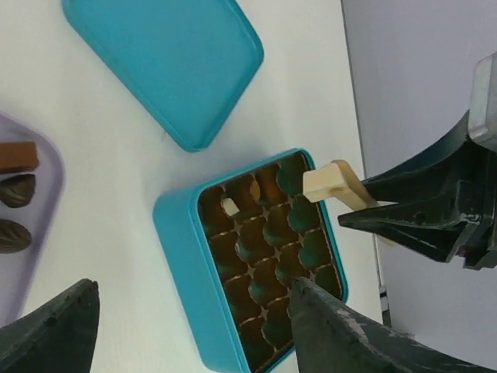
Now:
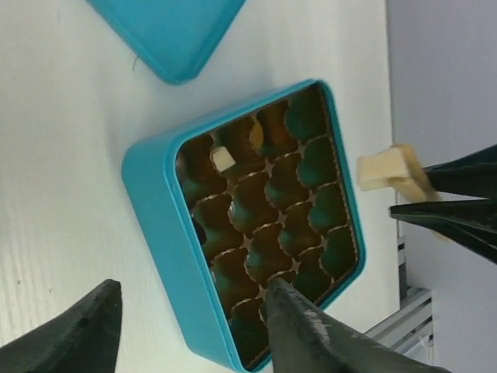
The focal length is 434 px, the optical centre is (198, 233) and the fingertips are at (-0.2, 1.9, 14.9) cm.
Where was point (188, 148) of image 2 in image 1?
[204, 196]
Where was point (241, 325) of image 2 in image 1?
[246, 341]
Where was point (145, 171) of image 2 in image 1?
[172, 211]
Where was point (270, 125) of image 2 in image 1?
[265, 183]
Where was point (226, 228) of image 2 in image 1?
[232, 261]
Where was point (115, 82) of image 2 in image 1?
[149, 149]
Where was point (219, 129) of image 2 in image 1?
[227, 182]
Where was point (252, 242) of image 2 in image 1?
[254, 271]
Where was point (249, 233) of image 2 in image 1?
[252, 264]
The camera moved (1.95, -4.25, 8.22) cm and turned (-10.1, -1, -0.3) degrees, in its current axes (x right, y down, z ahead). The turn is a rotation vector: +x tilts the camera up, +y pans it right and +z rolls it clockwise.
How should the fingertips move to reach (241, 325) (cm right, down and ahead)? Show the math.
Match in image 1: (246, 341)
Lens distortion: small
With the camera's turn undone = (246, 341) rotated by (10.1, 1, 0.3) degrees = (252, 263)
Shift in y = 263 - 325 = -62 px
Pixels from centre = 263 - 233 = 30 px
Depth = (focal length * move down - pixels from centre * move ahead) / shift = (434 * (-4.25) - 30 * 8.22) / (-62) = (-1844.5 - 246.6) / (-62) = -2091.1 / (-62) = 33.7 cm
Right of the camera = (x - centre x) * depth / focal length = (241 - 198) * 33.7 / 434 = 3.3 cm
Down from the camera = (y - centre y) * depth / focal length = (325 - 233) * 33.7 / 434 = 7.1 cm
From the fingertips = (right, down, depth) - fingertips = (3.3, 7.1, 33.7) - (-0.2, 1.9, 14.9) = (3.5, 5.2, 18.8) cm
Would the fingertips close on that exact spot? no
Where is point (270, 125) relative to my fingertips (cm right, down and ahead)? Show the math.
Match in image 1: (265, 183)
Lens distortion: small
With the camera's turn undone = (265, 183) rotated by (10.1, 1, 0.3) degrees = (276, 103)
Shift in y = 103 - 125 = -22 px
Pixels from centre = 103 - 233 = -130 px
Depth = (focal length * move down - pixels from centre * move ahead) / shift = (434 * (-4.25) - (-130) * 8.22) / (-22) = (-1844.5 - (-1068.6)) / (-22) = -775.9 / (-22) = 35.3 cm
Right of the camera = (x - centre x) * depth / focal length = (270 - 198) * 35.3 / 434 = 5.9 cm
Down from the camera = (y - centre y) * depth / focal length = (125 - 233) * 35.3 / 434 = -8.8 cm
From the fingertips = (right, down, depth) - fingertips = (5.9, -8.8, 35.3) - (-0.2, 1.9, 14.9) = (6.1, -10.7, 20.4) cm
Would the fingertips close on that exact spot? no
